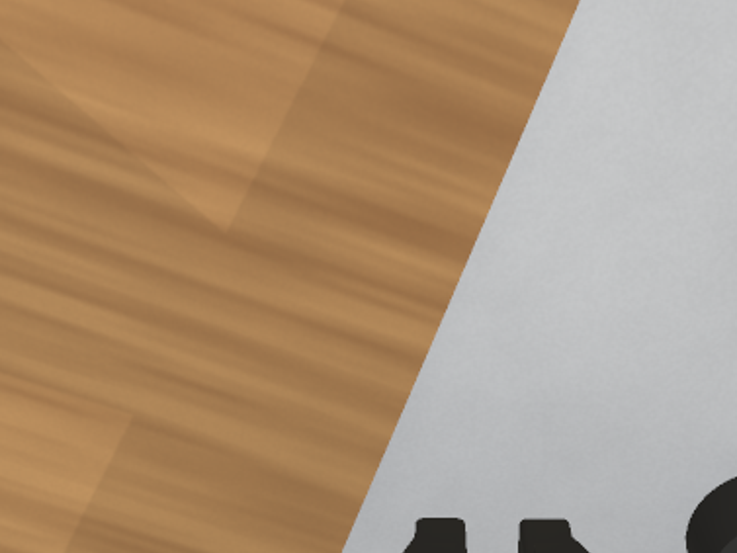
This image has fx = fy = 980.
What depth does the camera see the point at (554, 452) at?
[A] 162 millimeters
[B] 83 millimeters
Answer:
A
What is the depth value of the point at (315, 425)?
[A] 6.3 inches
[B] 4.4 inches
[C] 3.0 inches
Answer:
A
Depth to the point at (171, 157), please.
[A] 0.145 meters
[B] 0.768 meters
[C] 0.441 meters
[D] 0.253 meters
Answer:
A
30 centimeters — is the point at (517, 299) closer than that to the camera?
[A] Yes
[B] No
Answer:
A
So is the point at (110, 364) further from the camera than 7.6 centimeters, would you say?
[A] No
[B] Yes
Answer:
B
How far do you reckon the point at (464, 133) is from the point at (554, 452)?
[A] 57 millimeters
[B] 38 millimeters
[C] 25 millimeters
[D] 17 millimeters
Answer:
A
